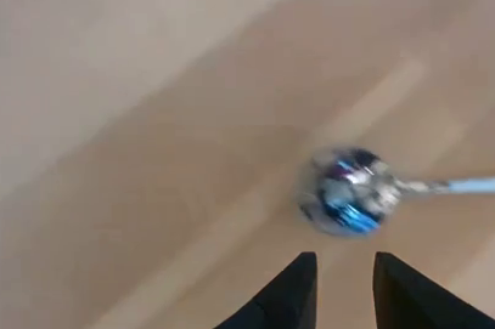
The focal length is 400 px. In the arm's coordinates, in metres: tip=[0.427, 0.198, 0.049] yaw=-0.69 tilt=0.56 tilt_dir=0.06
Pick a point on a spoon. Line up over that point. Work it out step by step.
Spoon: pixel (353, 192)
Where the gripper would land: (287, 255)
Gap right in the image ≈ 0.021 m
Gap up in the image ≈ 0.024 m
Image right, in the arm's axes = (cos(yaw), sin(yaw)) = (cos(-0.69), sin(-0.69)) = (0.771, -0.637)
Image up, in the arm's axes = (-sin(yaw), cos(yaw)) = (0.637, 0.771)
Move = gap right · image right + gap up · image up = 0.021 · (0.771, -0.637) + 0.024 · (0.637, 0.771) = (0.031, 0.005) m
Target = tip + move = (0.427, 0.198) + (0.031, 0.005) = (0.458, 0.203) m
Distance to move = √(0.031² + 0.005²) = 0.031 m
Already lined up (within 0.02 m)? 0.031 ≥ 0.02, so no
